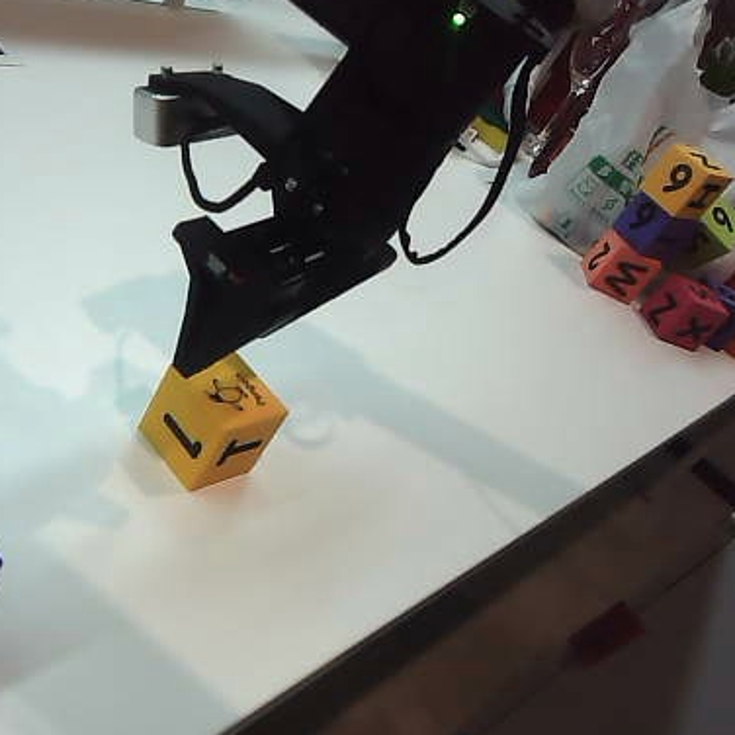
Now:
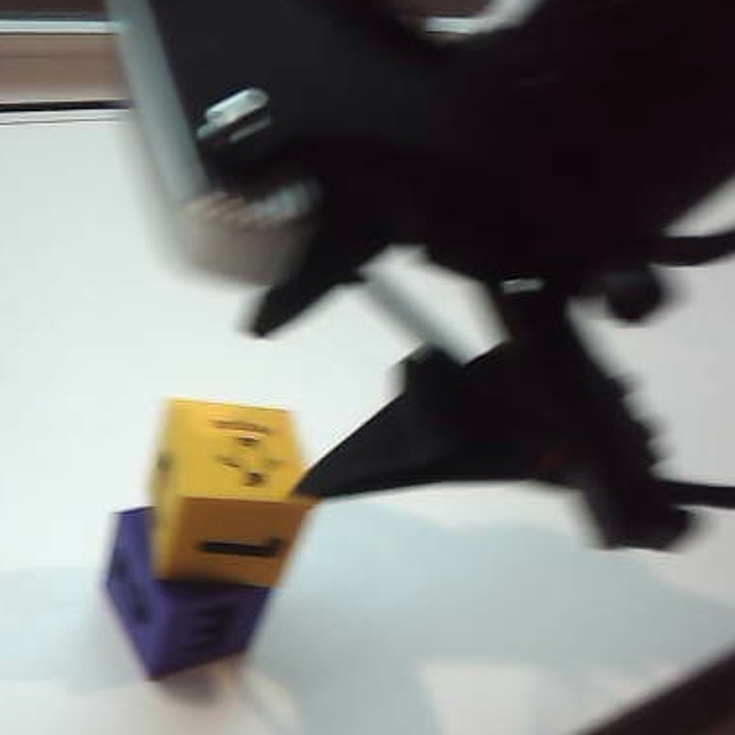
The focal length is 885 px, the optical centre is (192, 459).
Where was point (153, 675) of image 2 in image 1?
out of view
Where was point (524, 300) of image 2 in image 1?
moved
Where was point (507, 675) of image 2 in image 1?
[230, 641]
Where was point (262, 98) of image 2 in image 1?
moved
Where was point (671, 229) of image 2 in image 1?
moved
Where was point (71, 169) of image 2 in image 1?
out of view
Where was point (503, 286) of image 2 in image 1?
moved
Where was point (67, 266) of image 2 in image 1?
out of view
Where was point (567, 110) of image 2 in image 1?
moved
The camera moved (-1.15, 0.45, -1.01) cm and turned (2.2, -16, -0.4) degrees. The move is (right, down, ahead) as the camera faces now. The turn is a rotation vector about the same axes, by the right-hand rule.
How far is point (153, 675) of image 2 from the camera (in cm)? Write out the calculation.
In image 1: out of view, so can't triangulate
Depth by eye ≈ 36.2 cm
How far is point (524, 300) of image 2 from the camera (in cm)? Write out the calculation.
In image 1: it moved, so can't triangulate
Depth by eye ≈ 21.7 cm
